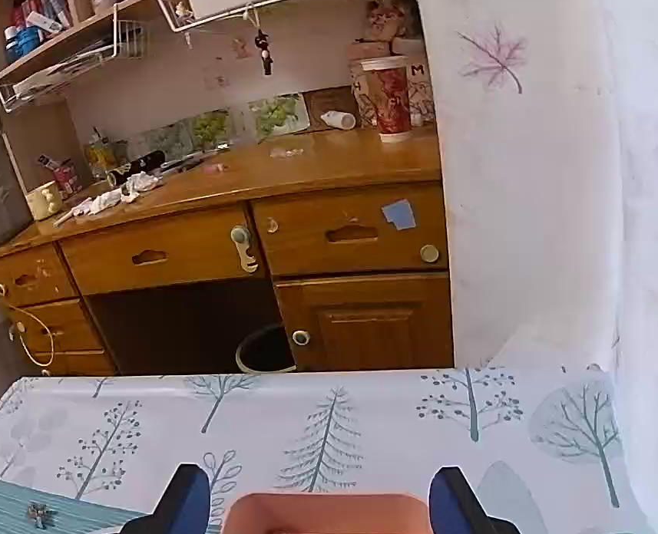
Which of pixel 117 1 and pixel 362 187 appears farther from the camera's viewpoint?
pixel 117 1

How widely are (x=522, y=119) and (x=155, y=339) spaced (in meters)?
1.19

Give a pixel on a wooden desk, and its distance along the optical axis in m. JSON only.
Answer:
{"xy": [237, 251], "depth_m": 0.924}

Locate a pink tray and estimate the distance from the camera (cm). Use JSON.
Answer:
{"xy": [237, 527], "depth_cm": 26.9}

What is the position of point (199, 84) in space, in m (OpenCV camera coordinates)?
(-0.397, -0.591, 1.391)

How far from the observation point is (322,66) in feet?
4.27

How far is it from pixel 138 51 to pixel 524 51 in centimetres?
111.6

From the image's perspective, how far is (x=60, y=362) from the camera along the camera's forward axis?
47.24 inches

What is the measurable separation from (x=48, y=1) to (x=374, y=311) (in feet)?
4.40

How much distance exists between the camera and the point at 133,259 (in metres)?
0.99

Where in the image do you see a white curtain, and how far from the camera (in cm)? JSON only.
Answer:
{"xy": [644, 143], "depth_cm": 24.0}

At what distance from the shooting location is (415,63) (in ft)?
3.60

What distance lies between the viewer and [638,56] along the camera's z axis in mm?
217

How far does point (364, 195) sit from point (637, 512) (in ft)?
2.17

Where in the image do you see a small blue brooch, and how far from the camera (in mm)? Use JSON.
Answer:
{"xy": [39, 513], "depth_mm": 332}

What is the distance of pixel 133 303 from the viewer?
1.24 meters

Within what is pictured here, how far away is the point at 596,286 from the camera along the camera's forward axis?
414 millimetres

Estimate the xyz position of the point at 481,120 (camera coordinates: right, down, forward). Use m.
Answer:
(0.145, -0.147, 0.432)

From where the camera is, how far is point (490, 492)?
29.4cm

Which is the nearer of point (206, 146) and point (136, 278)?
point (136, 278)

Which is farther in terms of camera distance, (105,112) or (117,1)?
(105,112)
